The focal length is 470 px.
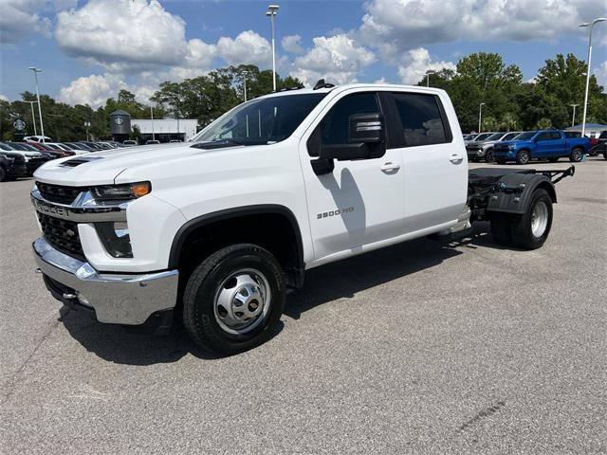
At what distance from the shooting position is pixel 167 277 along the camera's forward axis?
304cm

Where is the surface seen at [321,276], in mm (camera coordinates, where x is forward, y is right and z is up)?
(5551, 208, -579)

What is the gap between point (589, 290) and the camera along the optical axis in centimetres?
486

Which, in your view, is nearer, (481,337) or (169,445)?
(169,445)

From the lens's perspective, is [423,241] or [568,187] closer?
[423,241]

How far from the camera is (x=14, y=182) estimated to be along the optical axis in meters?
20.8

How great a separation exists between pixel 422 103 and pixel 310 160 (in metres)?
1.91

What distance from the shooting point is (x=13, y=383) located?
3254 millimetres

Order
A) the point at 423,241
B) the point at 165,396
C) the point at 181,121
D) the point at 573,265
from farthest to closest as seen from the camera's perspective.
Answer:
the point at 181,121 > the point at 423,241 > the point at 573,265 > the point at 165,396

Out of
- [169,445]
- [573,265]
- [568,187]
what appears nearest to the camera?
[169,445]

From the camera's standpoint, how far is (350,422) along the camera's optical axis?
273 centimetres

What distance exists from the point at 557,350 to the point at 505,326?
1.60 feet

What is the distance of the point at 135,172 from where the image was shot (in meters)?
2.93

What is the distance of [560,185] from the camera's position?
1428cm

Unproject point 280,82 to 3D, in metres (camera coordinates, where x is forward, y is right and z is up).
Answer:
(66.25, -3.29, 20.47)

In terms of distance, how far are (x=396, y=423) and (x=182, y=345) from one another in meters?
1.88

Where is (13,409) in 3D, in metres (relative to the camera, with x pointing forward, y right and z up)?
(2.95, -1.82, -1.14)

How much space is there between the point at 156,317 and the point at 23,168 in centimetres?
2078

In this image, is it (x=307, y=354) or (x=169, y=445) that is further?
(x=307, y=354)

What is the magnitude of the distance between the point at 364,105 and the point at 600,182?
1367cm

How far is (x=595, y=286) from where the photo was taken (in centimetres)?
498

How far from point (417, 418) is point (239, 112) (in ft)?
11.2

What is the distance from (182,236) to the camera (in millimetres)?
3061
